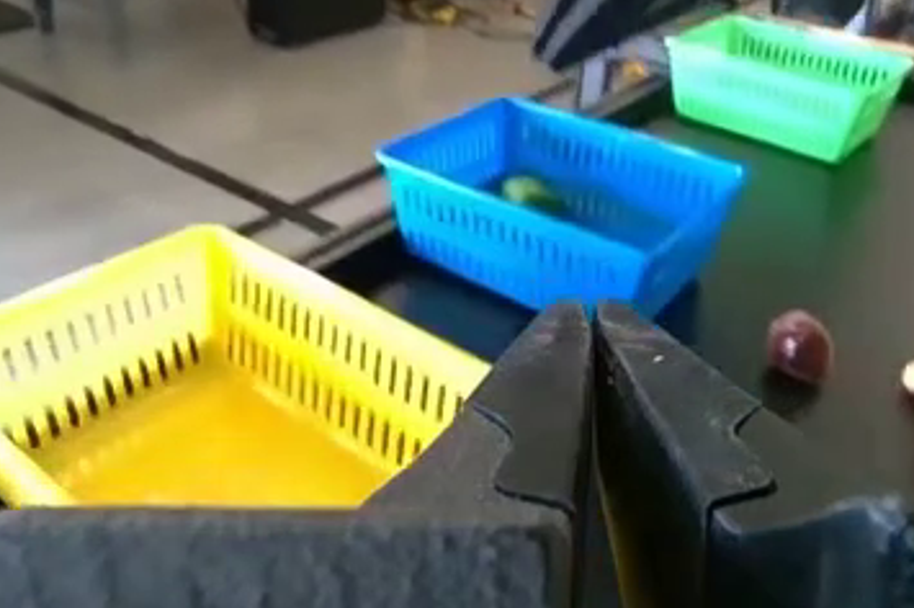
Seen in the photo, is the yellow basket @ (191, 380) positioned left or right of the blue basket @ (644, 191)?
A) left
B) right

A

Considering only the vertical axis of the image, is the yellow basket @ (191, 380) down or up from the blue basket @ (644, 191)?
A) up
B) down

B

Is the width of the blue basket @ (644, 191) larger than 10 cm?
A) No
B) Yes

B

